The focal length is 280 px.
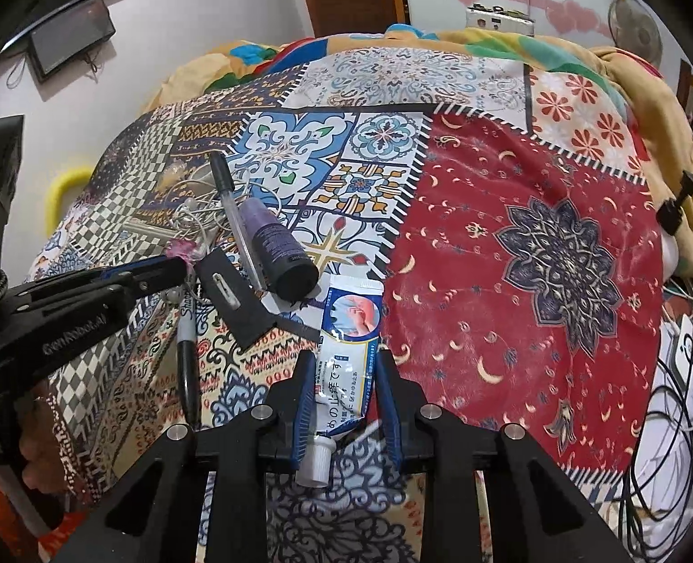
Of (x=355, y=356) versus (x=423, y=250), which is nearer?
(x=355, y=356)

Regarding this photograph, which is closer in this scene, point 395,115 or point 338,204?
point 338,204

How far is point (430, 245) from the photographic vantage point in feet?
0.521

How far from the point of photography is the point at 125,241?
23.9 centimetres

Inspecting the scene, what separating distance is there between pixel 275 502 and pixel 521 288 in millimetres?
168

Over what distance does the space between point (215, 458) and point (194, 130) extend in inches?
15.13

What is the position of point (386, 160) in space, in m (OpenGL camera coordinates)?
(0.032, 0.098, -0.210)

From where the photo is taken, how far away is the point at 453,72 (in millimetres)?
205

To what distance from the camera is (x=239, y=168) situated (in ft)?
0.796

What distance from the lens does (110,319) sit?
0.245 feet

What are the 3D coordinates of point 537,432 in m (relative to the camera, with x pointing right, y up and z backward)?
(0.090, -0.069, -0.093)

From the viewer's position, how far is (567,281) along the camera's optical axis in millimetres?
133

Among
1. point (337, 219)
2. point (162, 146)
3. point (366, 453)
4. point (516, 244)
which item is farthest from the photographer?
point (162, 146)

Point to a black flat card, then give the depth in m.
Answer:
(234, 297), 0.154 m

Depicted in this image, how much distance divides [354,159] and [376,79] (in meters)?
0.108

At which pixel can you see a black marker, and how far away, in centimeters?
(185,348), 14.0 centimeters

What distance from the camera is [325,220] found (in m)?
0.185

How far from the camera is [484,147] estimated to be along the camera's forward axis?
0.614 feet

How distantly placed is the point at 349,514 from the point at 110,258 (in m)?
0.324
